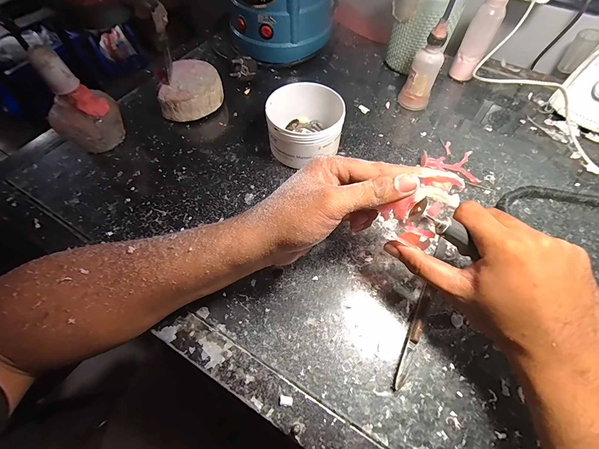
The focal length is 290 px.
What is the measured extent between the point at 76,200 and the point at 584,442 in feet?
1.630

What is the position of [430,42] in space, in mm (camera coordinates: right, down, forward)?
(165, -229, 369)

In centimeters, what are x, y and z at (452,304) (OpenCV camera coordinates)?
(14.9, 7.8, 28.6)

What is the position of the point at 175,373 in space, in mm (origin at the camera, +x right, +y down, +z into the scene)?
(-208, 251, 494)

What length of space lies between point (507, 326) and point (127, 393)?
529 mm

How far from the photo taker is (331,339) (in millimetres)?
269

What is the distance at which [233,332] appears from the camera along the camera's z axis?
273mm

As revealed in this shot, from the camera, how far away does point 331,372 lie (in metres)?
0.255

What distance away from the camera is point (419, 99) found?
422 millimetres

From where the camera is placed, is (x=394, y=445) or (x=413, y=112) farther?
(x=413, y=112)

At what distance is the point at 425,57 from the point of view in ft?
1.250

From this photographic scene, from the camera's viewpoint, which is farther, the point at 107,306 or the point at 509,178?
the point at 509,178

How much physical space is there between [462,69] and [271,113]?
0.315 metres

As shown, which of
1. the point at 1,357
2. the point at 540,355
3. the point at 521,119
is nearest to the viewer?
the point at 540,355

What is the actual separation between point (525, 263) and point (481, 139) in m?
0.271

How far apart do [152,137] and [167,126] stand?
2.5 cm

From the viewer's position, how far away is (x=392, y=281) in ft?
0.976

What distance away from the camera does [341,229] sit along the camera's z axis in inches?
12.92

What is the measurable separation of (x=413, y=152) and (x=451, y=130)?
0.075 meters

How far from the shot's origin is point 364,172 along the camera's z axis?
23.5 cm

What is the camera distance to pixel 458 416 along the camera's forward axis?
0.238 m

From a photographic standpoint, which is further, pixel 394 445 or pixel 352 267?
pixel 352 267

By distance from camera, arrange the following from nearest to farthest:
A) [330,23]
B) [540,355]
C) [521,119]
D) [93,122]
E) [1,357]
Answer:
[540,355] → [1,357] → [93,122] → [521,119] → [330,23]
